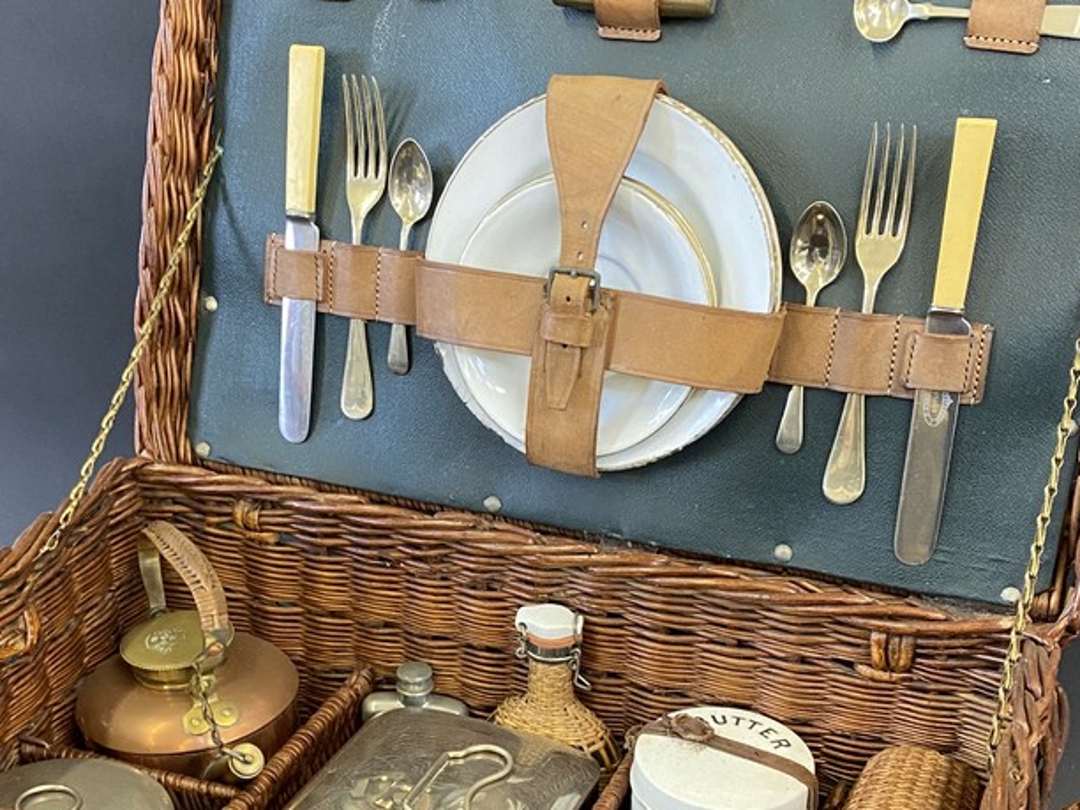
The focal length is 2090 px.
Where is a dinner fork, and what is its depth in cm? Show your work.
Location: (874, 269)
Edge pixels: (839, 502), (890, 124)
Span in the image = √((890 − 839)² + (502 − 124)²) = 381 px
Real span ≈ 18.1 cm
Distance from the camera = focal length × real span / span in the image = 2090 × 18.1 / 381 = 99.3 cm
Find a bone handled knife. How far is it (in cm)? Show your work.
Location: (945, 323)
Edge pixels: (911, 562), (975, 117)
Span in the image = √((975 − 911)² + (562 − 117)²) = 450 px
Real span ≈ 21.5 cm
Distance from the camera = focal length × real span / span in the image = 2090 × 21.5 / 450 = 99.9 cm
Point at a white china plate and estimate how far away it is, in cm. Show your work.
Location: (673, 180)
Edge pixels: (452, 175), (779, 293)
Span in the image = √((779 − 452)² + (293 − 175)²) = 348 px
Real span ≈ 16.8 cm
Distance from the camera = focal length × real span / span in the image = 2090 × 16.8 / 348 = 100.9 cm
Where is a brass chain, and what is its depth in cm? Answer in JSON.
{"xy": [1047, 503], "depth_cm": 98.6}
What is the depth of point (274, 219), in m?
1.111
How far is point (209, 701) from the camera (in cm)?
104.9
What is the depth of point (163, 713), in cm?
104.7
